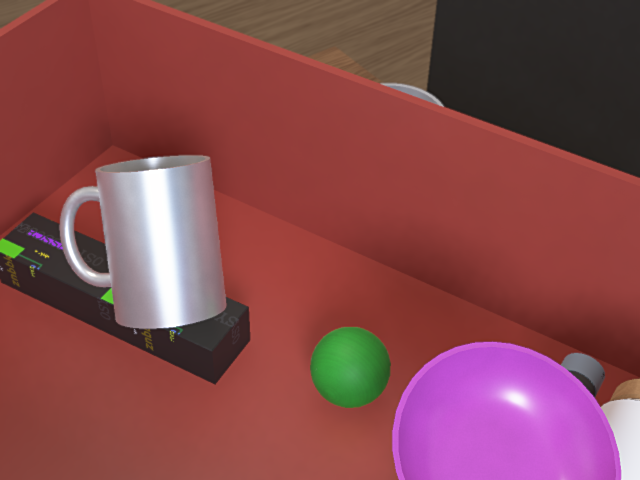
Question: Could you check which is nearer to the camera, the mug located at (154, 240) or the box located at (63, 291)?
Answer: mug

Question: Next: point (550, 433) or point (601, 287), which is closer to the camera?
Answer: point (550, 433)

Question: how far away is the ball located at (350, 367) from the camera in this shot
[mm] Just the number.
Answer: 655

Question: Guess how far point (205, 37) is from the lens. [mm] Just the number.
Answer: 746

